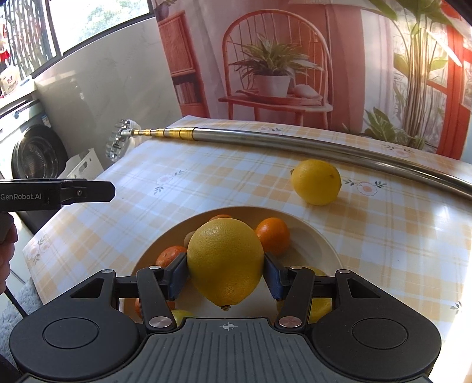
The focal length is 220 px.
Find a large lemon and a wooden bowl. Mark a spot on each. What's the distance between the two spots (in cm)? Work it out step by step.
Large lemon: pixel (225, 253), depth ≈ 11.5 cm
Wooden bowl: pixel (310, 249), depth ≈ 19.8 cm
Offset across the image ≈ 8.3 cm
Depth offset = 19.8 − 11.5 = 8.3 cm
Total distance = √(offset across the image² + depth offset²) = √(8.3² + 8.3²) = 11.7 cm
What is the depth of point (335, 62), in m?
0.514
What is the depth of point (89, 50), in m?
0.866
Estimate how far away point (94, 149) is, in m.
1.254
